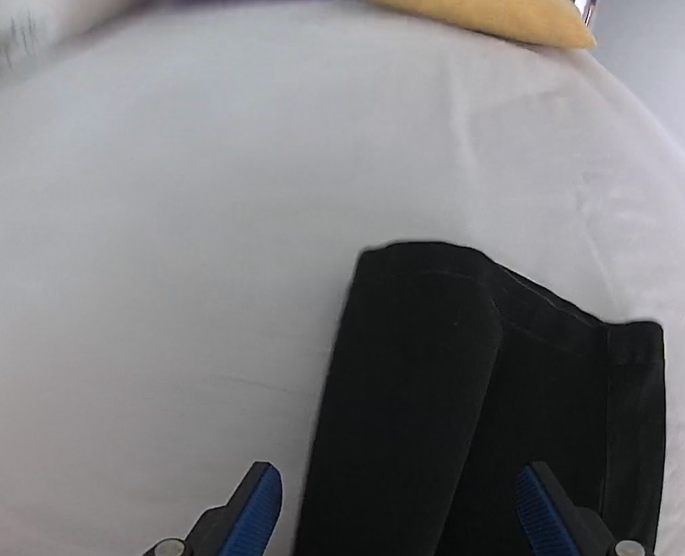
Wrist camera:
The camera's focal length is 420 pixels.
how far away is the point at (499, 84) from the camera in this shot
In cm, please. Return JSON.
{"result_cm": 40.0}
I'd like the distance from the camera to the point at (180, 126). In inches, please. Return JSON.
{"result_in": 12.4}
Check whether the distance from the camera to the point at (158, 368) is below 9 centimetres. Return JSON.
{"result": false}
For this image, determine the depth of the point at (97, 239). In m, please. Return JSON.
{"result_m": 0.229}
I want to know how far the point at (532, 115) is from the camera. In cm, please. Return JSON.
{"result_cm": 35.4}
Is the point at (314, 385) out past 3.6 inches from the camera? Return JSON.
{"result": true}
